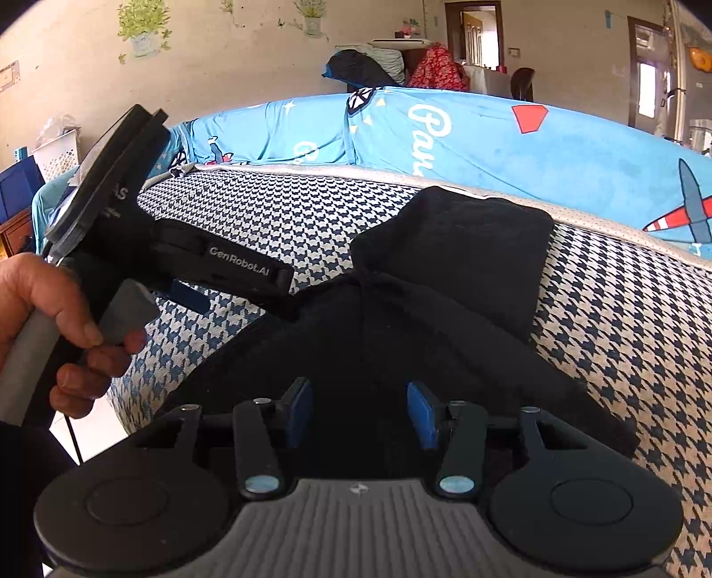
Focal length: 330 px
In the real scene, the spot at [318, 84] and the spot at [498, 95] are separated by 1319 mm, point to point.
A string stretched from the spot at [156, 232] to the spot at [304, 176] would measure 545 mm.
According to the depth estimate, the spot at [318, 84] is 2020 mm from the camera.
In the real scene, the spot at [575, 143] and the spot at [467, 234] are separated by 277 mm, point to point.
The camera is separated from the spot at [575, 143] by 381 mm.
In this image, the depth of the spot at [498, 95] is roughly 1887 mm.
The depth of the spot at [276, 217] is 502 mm.
